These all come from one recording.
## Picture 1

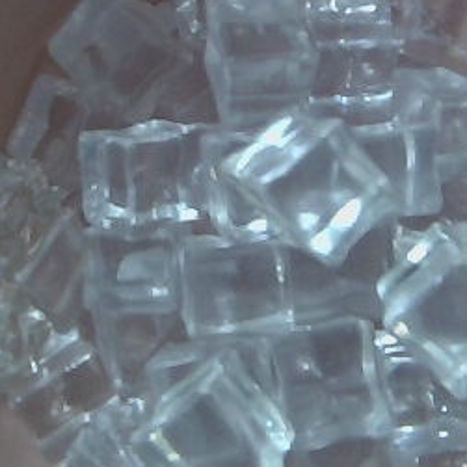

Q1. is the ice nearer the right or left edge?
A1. right

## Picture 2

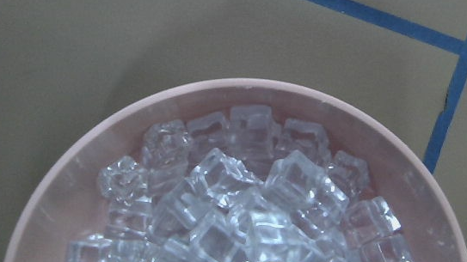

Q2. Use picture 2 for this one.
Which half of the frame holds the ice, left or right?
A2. left

